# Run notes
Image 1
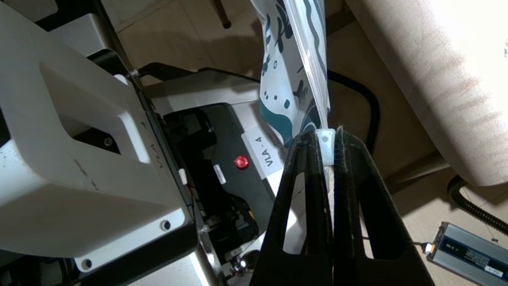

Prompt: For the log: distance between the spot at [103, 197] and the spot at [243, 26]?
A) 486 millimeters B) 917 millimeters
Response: B

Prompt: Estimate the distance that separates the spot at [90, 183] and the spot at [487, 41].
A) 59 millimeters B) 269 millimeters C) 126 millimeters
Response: B

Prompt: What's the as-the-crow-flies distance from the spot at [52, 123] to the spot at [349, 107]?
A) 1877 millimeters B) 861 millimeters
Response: B

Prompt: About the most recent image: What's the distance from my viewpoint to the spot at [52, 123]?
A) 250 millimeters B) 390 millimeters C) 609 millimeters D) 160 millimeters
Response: A

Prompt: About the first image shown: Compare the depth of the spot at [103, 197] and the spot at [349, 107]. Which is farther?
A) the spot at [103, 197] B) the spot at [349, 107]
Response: B

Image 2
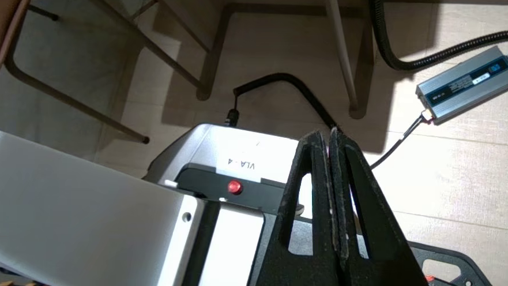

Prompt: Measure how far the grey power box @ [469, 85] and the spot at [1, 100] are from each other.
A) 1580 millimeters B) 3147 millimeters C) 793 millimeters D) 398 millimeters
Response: A

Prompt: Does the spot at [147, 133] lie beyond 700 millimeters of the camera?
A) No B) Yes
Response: B

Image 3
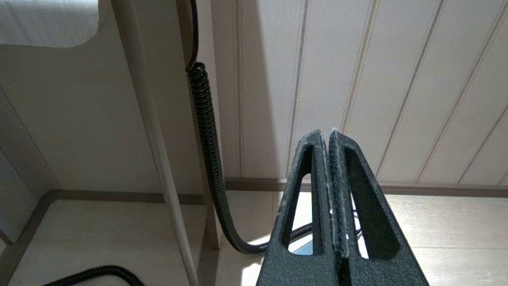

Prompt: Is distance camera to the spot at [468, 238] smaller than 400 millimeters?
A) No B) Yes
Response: A

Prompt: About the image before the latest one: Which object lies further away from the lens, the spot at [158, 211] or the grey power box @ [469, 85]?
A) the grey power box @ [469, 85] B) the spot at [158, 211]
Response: A

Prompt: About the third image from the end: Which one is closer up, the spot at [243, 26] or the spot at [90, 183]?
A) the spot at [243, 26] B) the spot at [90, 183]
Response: B

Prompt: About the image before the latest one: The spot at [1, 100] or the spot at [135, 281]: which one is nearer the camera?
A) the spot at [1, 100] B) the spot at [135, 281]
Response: B

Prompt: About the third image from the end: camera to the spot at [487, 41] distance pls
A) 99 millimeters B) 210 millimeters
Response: B

